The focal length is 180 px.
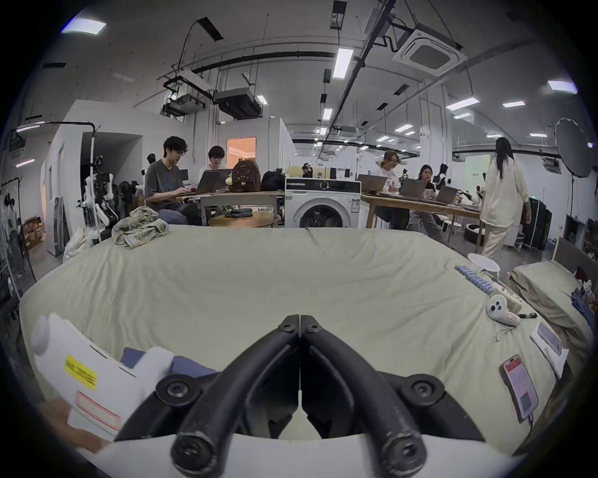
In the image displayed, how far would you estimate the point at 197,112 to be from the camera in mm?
4356

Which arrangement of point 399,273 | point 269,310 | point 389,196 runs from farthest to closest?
1. point 389,196
2. point 399,273
3. point 269,310

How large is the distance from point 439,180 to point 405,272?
158.30 inches

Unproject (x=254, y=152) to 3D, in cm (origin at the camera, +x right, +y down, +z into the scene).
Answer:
(-154.2, -305.8, 561.8)

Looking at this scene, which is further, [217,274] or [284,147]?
[284,147]

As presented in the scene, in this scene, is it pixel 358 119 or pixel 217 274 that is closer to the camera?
pixel 217 274

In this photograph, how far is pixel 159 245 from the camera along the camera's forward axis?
2.105ft

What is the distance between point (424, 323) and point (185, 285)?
576mm

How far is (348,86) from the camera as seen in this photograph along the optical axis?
11.662ft

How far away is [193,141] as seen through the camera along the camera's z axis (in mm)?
4722

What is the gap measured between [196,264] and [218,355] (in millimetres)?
364

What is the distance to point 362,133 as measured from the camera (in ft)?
22.522

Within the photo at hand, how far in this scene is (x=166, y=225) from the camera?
806mm

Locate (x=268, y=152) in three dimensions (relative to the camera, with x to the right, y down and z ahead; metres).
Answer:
(-1.040, -3.027, 5.626)

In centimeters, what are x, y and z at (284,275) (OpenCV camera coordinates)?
(-3.9, 10.0, 48.4)

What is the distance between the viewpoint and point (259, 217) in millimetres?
1856

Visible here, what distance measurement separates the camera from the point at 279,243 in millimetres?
728

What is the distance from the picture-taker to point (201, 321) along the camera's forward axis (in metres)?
0.293

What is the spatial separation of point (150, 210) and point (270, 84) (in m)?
7.013

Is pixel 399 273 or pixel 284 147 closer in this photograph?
pixel 399 273

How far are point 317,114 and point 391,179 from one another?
246.50 inches

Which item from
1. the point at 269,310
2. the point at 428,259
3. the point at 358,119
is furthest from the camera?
the point at 358,119

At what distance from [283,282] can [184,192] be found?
1.428 metres
